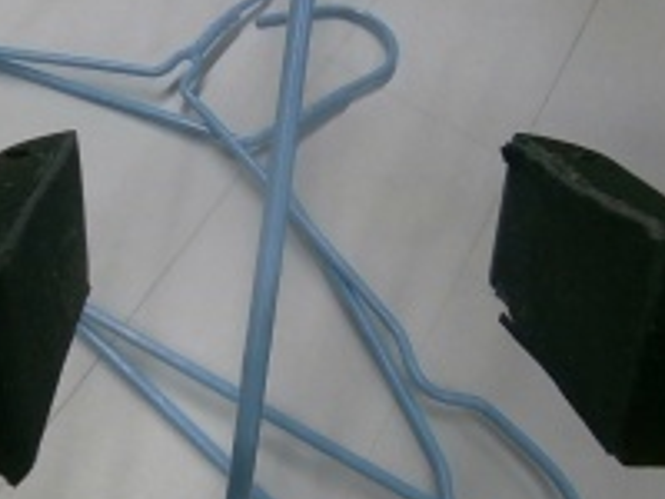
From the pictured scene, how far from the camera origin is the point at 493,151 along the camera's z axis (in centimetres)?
31.9

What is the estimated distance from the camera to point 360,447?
0.240m

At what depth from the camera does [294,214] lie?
27.4 centimetres

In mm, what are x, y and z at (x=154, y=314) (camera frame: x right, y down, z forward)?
(-62, 22, 245)

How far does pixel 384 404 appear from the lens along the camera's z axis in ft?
0.819

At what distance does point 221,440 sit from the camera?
22.9cm

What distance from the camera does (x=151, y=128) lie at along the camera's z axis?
0.283 meters

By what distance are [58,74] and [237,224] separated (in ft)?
0.329

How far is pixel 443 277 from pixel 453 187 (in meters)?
0.043

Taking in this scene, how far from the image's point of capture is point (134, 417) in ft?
0.740

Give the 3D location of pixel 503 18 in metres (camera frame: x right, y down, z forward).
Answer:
(0.082, -0.112, 0.362)

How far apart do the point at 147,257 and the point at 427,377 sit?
10.8 centimetres

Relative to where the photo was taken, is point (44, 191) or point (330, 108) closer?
point (44, 191)

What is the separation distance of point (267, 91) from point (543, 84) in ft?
0.429

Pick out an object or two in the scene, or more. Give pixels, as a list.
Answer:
- hanger [274, 264]

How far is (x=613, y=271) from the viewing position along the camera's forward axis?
0.303ft

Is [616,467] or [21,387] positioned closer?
[21,387]

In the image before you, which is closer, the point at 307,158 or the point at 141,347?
the point at 141,347
